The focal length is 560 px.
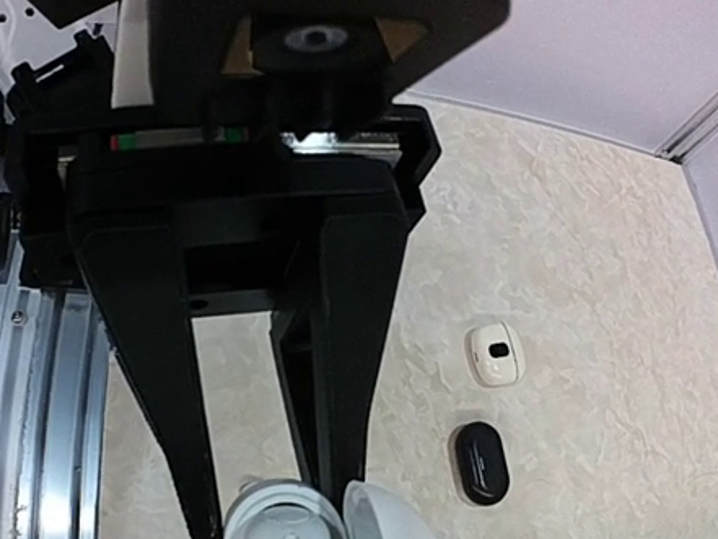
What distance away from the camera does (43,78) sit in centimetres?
29.6

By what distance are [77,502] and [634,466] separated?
19.03 inches

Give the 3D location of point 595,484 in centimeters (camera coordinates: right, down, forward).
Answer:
(21.8, 18.9, 44.7)

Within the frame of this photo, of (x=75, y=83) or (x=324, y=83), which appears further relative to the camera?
(x=75, y=83)

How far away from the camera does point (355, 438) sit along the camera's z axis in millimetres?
110

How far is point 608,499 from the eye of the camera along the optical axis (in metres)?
0.445

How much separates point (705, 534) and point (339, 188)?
58.3 cm

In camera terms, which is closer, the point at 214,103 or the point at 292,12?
the point at 292,12

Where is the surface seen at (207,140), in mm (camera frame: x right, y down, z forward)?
(-31, -27, 111)

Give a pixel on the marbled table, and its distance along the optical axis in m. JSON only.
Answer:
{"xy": [593, 245], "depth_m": 0.575}

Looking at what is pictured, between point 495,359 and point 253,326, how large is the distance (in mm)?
199

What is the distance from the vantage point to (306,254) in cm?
12.0

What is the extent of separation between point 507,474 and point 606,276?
26.4 cm

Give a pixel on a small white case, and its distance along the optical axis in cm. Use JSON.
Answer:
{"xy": [495, 355], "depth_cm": 46.4}

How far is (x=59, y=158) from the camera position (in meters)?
0.107

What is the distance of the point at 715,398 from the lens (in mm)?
541

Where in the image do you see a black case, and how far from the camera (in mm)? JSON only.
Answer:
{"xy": [481, 461], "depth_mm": 406}

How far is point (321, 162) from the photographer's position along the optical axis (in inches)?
4.62

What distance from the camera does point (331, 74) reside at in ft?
0.226

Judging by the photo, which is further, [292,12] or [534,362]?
[534,362]
